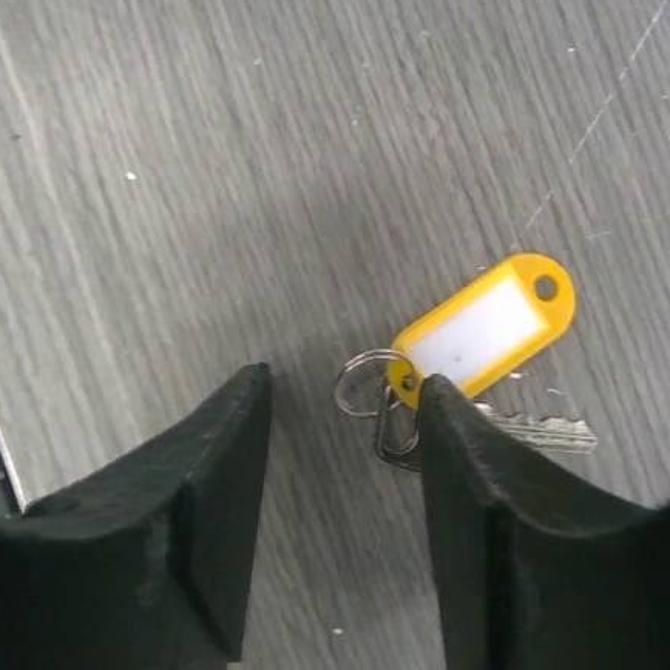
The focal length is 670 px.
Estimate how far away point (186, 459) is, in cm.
9.4
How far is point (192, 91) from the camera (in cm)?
15.3
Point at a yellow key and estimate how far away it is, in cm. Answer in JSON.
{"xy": [474, 338], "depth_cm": 15.4}
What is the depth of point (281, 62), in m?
0.155
